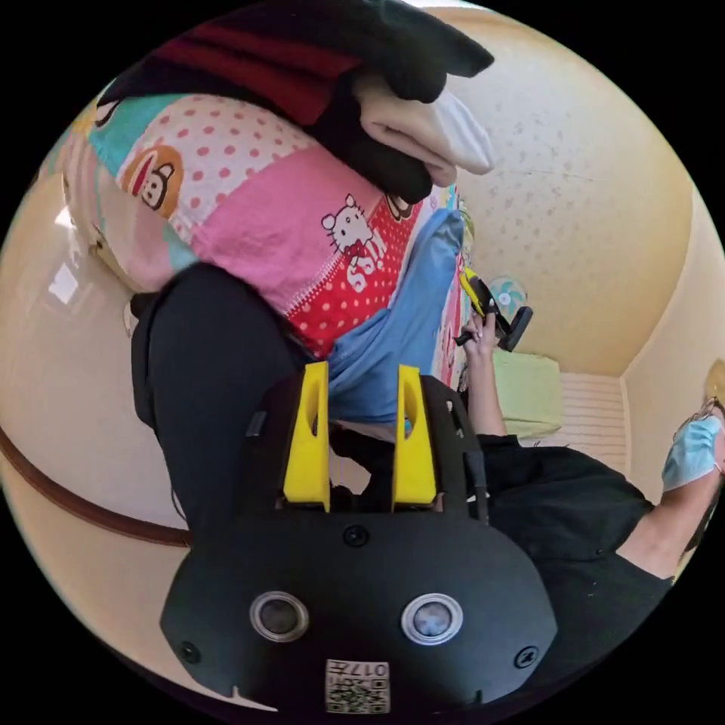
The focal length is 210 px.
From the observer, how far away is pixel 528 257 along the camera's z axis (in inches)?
49.06

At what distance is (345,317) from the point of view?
256mm

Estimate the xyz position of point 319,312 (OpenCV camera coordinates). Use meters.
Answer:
(-0.050, -0.064, 0.229)

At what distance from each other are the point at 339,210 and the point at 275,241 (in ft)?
0.315

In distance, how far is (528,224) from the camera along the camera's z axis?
3.374 ft

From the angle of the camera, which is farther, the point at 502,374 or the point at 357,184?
the point at 502,374

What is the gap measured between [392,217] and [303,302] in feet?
0.814

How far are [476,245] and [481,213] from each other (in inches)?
10.70

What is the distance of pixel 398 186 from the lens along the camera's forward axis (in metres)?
0.275

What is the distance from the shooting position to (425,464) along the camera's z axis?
7.1 centimetres

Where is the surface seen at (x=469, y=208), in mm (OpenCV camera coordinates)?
(740, -1128, 1132)

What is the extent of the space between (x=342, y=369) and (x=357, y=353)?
0.028m

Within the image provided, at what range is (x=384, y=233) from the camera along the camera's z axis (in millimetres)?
294

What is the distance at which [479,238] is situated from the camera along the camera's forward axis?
1.304 meters

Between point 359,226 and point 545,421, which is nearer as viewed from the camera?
point 359,226

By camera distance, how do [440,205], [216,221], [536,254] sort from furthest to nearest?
[536,254] > [440,205] > [216,221]

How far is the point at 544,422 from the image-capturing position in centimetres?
177.8

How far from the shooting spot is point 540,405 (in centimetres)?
185.9

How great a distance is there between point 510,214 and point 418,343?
1.504 metres

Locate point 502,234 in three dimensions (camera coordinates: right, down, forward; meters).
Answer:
(1.032, -1.006, 1.195)

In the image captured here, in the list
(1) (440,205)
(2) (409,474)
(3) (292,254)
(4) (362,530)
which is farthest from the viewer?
(1) (440,205)

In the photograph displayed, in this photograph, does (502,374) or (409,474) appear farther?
(502,374)

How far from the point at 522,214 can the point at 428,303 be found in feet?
4.679
